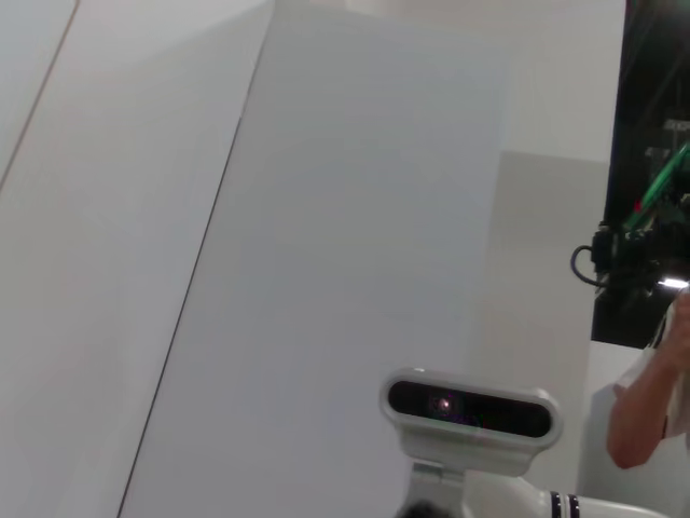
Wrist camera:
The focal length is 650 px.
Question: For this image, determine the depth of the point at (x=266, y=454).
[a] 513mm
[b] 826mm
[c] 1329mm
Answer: [b] 826mm

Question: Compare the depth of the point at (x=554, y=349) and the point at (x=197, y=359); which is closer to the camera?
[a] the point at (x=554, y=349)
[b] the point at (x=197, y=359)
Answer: [b] the point at (x=197, y=359)

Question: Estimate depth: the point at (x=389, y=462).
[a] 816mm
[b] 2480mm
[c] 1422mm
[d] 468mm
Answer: [a] 816mm

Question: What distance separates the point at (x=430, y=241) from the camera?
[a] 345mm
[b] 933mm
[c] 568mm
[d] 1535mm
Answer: [b] 933mm

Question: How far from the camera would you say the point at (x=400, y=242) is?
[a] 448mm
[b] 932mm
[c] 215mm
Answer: [b] 932mm

